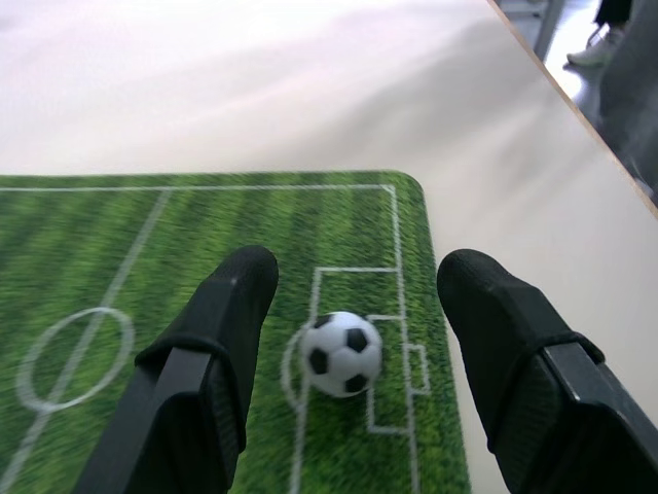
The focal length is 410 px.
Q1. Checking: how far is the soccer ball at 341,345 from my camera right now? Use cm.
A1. The soccer ball at 341,345 sits 12.1 cm from the camera.

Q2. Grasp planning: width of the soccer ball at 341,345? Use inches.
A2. The real-world width of the soccer ball at 341,345 is close to 1.0 in.

